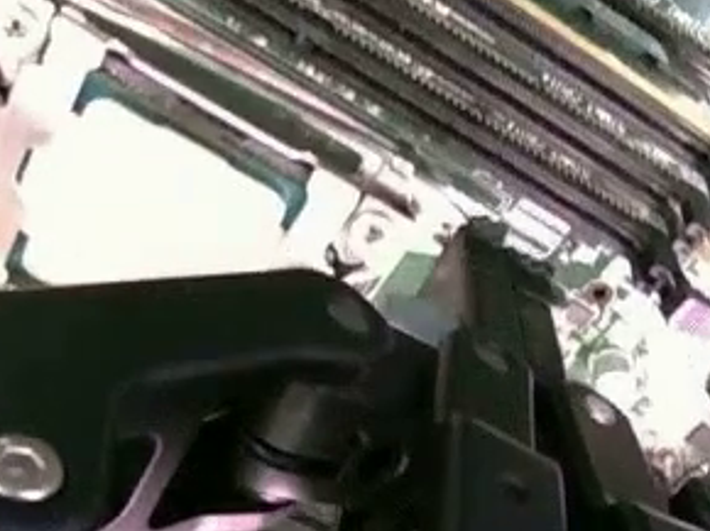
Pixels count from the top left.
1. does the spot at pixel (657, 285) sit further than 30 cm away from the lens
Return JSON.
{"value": false}
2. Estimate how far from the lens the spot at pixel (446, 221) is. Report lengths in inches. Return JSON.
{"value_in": 7.1}
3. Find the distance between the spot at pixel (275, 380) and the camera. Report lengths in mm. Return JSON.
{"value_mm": 102}
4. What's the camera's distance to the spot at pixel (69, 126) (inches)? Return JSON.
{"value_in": 6.8}
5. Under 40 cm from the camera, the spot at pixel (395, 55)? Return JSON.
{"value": true}
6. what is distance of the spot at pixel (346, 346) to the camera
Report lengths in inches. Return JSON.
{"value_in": 4.2}
